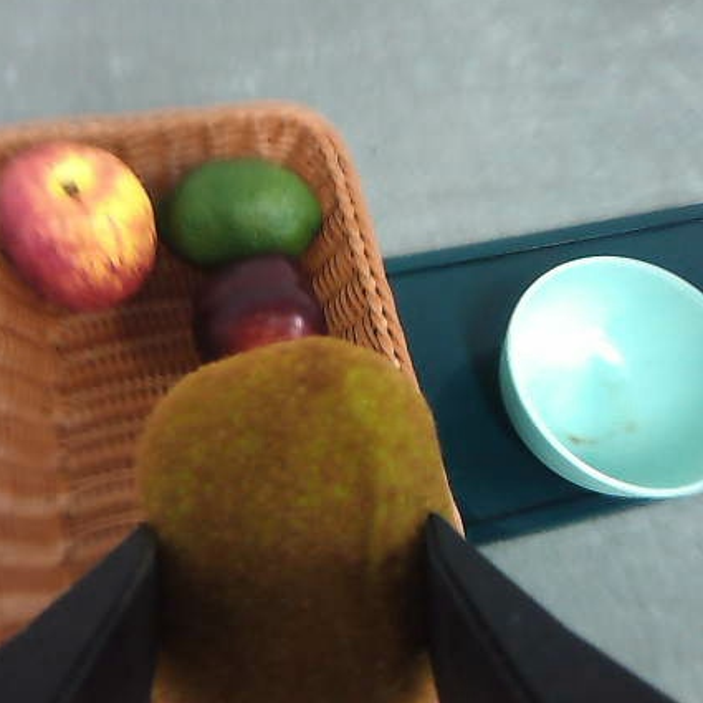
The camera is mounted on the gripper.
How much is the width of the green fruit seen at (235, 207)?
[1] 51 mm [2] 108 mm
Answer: 1
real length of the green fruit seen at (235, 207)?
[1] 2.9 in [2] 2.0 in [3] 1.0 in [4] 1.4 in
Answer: 1
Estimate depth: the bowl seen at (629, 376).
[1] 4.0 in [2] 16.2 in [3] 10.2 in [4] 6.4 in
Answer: 2
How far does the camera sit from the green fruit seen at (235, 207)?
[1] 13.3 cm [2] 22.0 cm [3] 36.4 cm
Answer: 3
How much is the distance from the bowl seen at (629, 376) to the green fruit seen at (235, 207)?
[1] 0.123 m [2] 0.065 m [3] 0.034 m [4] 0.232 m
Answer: 4
